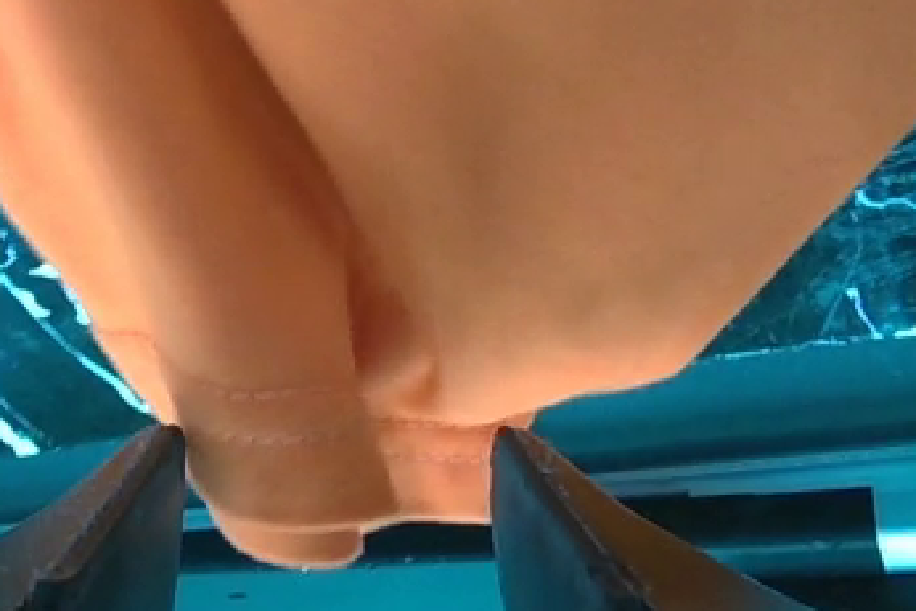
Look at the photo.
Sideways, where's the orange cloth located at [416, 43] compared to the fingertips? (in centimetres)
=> 1.1 centimetres right
